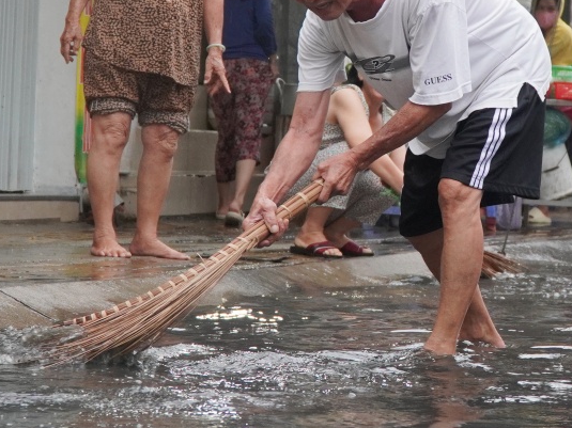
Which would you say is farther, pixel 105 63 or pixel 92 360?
pixel 105 63

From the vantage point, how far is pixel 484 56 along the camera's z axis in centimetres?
500

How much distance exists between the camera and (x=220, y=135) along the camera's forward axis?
9.72 metres

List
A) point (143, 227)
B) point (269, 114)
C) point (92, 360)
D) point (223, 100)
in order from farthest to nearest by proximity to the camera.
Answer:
point (269, 114)
point (223, 100)
point (143, 227)
point (92, 360)

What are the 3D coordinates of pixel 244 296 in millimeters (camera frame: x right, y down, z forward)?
(-169, 339, 6756)

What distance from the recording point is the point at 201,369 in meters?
4.56

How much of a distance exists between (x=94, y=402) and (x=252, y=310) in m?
2.48

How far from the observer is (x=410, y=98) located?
498 cm

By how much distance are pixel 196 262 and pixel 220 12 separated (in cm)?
119

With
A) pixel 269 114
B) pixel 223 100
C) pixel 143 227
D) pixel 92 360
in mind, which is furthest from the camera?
pixel 269 114

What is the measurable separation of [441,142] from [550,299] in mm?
2412

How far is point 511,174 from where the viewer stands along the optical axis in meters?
5.02

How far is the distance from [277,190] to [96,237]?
2.40 metres

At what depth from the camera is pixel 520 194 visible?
5031mm

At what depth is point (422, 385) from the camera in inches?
172

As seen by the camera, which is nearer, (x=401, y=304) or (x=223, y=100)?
(x=401, y=304)

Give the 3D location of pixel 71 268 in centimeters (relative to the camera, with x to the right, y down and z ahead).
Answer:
(-83, 21, 644)

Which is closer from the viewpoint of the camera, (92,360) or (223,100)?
(92,360)

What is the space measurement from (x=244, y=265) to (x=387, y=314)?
1008 mm

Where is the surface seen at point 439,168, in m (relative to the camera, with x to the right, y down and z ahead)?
(0.50, -0.15, 5.30)

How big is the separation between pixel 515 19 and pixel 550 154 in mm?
5740

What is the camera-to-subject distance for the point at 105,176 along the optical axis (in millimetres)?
7081

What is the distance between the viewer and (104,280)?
6039 millimetres
